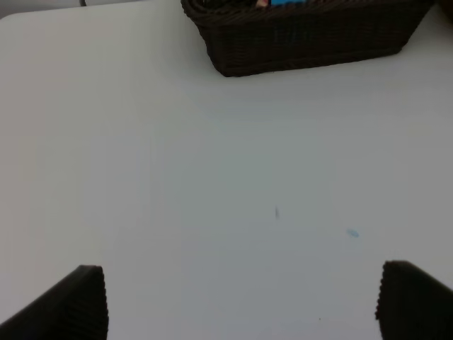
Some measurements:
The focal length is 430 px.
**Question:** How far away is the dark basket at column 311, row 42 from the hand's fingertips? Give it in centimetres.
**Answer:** 38.7 cm

